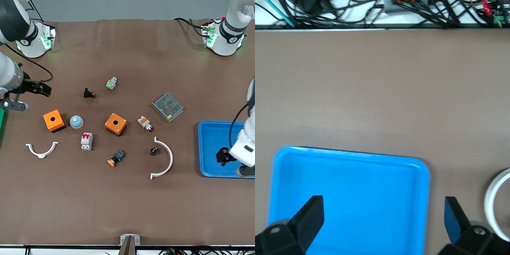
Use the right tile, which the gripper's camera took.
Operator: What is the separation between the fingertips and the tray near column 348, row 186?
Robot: 30.6 cm
